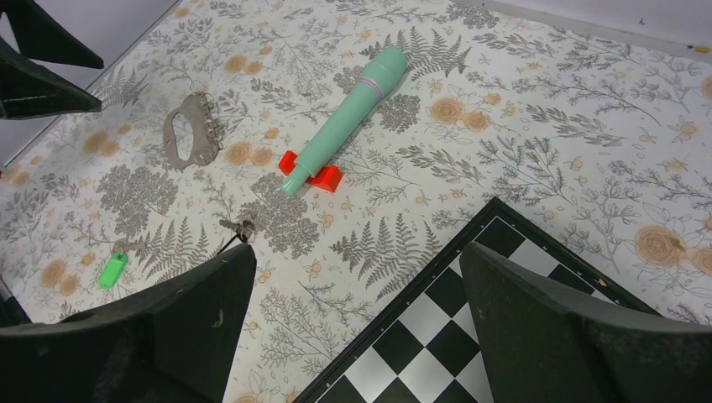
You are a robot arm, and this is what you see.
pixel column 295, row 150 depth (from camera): 48.8 centimetres
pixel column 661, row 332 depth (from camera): 5.7 centimetres
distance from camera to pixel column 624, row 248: 34.5 centimetres
